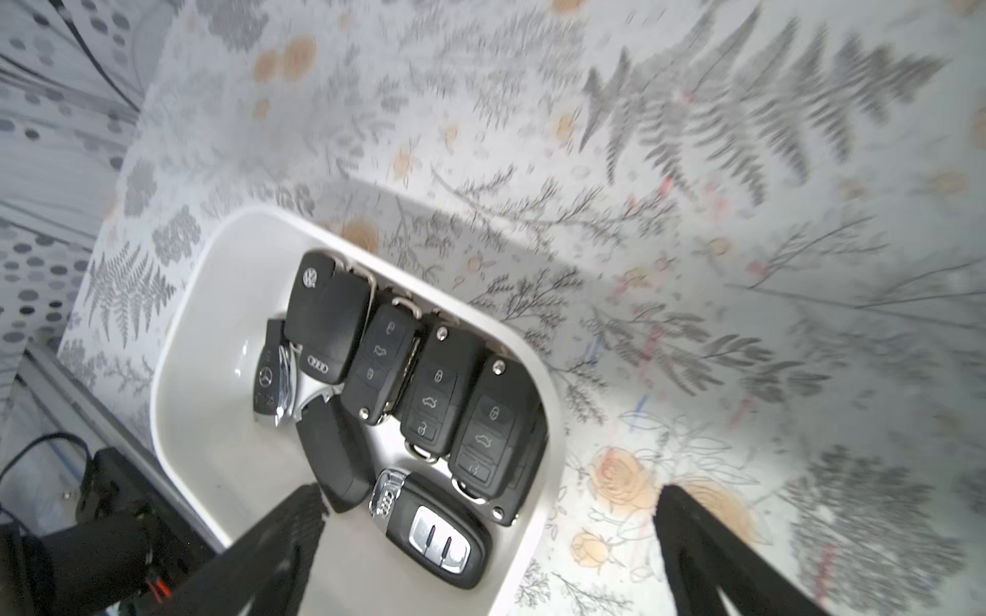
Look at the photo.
Operator: Work out how far left or right the Audi key at (431, 534) is from the claw. Report lengths in centimeters. Roughly is fine.
Robot: Probably 3 cm to the left.
Operator: vertical offset, wrist-cam image, gripper line to the Audi key at (431, 534)
Report lengths in centimeters. Roughly is fine.
Robot: Roughly 11 cm down.
